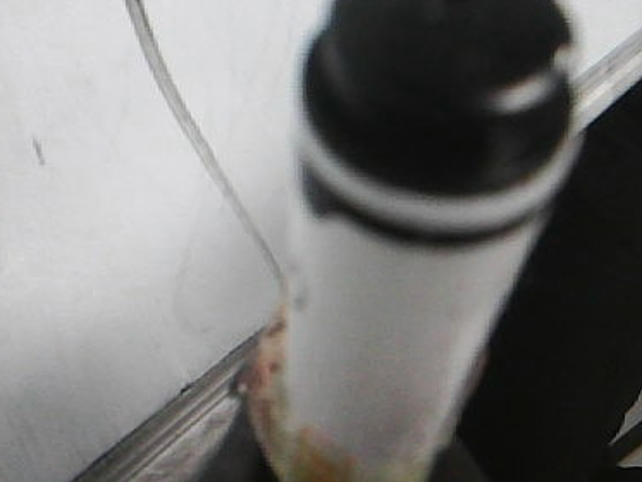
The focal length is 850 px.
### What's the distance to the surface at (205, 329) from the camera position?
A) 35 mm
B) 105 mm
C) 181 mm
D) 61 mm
C

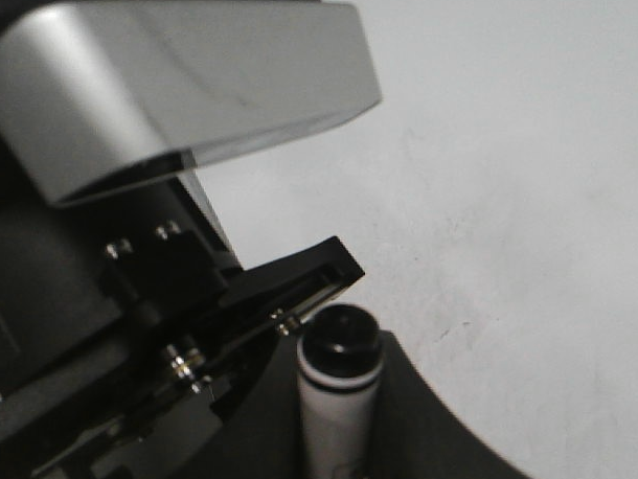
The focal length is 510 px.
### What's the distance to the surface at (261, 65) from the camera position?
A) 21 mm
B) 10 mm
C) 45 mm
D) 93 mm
D

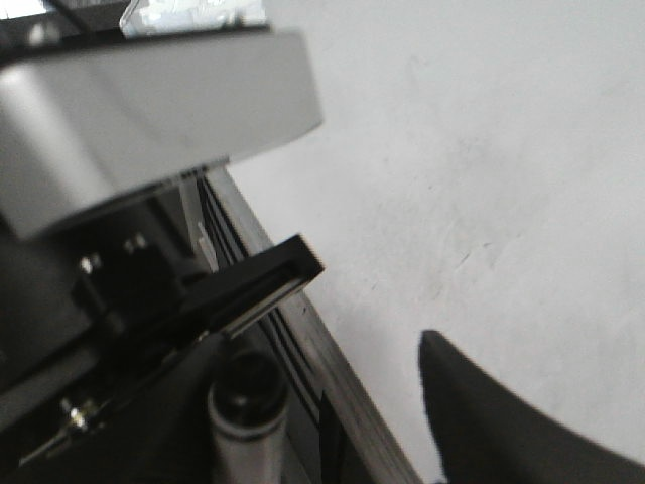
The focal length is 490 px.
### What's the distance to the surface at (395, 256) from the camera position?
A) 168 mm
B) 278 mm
B

